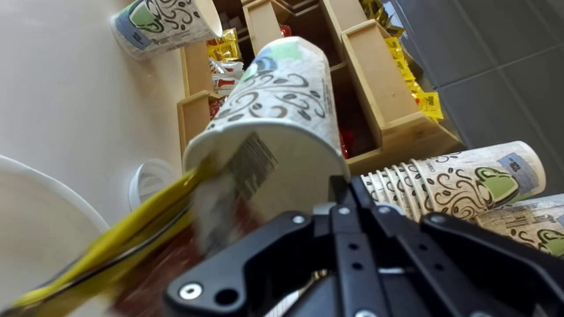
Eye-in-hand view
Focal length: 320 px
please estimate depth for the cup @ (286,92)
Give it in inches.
approximately 6.5in

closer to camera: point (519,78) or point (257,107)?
point (257,107)

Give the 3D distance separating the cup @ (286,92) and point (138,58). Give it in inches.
approximately 13.0in

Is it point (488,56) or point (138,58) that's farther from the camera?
point (488,56)

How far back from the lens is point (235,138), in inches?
approximately 5.9in

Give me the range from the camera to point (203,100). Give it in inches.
approximately 19.0in

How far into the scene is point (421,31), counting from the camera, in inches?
approximately 26.5in

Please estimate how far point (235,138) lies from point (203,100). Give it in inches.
approximately 14.0in

